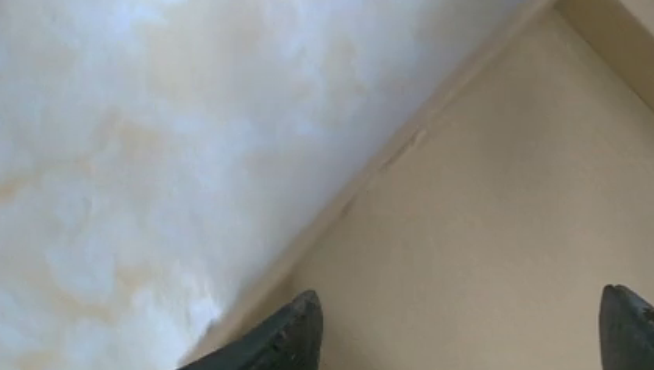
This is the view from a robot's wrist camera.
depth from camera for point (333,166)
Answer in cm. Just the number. 27.3
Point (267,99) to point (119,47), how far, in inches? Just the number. 2.3
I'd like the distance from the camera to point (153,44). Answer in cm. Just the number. 27.8
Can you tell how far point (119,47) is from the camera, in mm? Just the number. 280
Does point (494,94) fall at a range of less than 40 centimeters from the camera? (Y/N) Y
